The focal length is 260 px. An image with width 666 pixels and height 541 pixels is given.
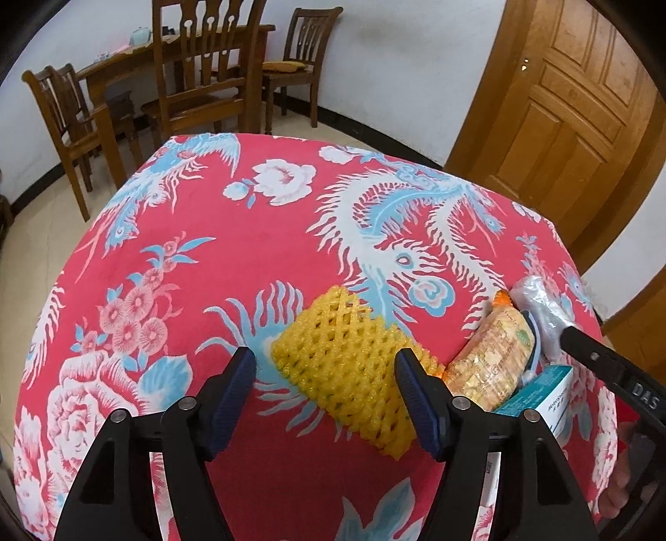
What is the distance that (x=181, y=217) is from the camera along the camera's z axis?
0.563ft

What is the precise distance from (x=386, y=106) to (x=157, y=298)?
5.176ft

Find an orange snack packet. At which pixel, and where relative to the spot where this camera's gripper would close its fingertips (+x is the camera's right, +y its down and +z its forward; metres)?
[495, 358], offset (0.095, 0.006, -0.012)

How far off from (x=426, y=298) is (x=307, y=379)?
0.314 feet

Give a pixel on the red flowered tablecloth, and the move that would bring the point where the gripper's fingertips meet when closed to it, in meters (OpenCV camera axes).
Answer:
(249, 257), offset (-0.049, -0.052, 0.029)

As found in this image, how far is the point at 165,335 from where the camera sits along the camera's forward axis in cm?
12.1

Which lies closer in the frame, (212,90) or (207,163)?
(207,163)

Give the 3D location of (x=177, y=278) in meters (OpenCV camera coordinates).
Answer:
(-0.095, -0.004, 0.142)

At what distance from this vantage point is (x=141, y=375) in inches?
4.15

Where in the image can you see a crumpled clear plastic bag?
(541, 308)

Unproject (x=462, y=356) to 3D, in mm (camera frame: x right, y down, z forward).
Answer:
(74, 39, 125)

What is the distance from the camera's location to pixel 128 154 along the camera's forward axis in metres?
1.216

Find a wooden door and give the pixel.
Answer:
[574,104]

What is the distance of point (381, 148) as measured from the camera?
1421mm

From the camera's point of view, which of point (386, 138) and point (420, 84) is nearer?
point (420, 84)

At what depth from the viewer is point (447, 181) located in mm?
266

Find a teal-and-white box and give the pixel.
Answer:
(541, 391)

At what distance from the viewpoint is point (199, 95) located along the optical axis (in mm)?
630

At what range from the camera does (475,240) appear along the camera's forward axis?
209 mm

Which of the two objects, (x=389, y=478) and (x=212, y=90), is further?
(x=212, y=90)

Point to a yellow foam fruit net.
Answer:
(353, 366)

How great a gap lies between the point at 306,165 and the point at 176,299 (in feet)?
0.570

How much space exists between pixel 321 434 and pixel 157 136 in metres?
1.390
